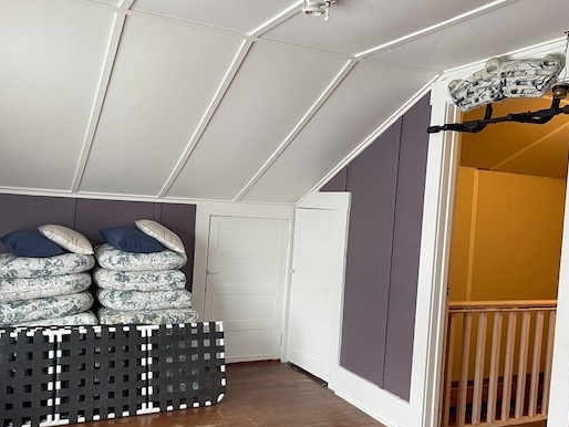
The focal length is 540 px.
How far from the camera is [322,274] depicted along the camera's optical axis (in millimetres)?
4714

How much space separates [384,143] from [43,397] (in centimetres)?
292

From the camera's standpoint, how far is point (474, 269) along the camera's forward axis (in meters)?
4.77

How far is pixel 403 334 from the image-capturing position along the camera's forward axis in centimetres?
375

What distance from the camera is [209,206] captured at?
4.81 metres

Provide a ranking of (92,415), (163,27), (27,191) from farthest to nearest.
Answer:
(27,191), (92,415), (163,27)

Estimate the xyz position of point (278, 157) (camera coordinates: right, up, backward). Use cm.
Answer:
(-5, 44, -430)

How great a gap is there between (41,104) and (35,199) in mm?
1180

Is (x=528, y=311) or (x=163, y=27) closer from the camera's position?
(x=163, y=27)

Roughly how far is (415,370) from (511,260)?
1.92 metres

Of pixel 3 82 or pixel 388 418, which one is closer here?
pixel 3 82

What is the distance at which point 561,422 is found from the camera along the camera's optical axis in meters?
2.71

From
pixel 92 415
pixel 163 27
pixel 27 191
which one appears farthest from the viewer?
pixel 27 191

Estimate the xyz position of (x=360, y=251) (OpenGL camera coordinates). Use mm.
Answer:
(586, -297, -4253)

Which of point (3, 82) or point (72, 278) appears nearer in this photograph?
point (3, 82)

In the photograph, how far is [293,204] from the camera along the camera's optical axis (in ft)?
16.9

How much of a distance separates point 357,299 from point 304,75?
181 centimetres

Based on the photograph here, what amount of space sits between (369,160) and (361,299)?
42.1 inches

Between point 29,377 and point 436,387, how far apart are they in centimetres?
260

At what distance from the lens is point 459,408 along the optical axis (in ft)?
12.5

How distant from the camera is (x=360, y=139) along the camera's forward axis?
13.9ft

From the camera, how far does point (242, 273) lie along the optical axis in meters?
4.98

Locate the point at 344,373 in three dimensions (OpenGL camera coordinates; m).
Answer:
(0.47, -1.26, -4.31)
